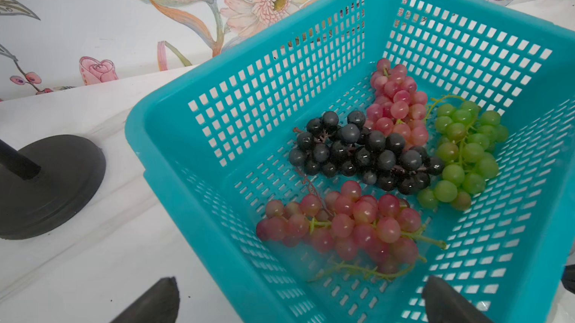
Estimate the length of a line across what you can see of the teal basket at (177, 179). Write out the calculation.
Real size ≈ 27.6 cm
Opposite edges: (134, 107), (568, 251)
Apparent size = √((568 - 134)² + (251 - 107)²) = 457 px
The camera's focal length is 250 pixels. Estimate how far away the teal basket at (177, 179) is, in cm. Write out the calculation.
Distance = focal length × real size / apparent size = 250 × 27.6 / 457 = 15.1 cm
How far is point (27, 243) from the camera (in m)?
0.239
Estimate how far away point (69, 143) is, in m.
0.283
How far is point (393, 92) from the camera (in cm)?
29.1
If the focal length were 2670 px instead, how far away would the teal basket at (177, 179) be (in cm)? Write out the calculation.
Distance = focal length × real size / apparent size = 2670 × 27.6 / 457 = 161.3 cm
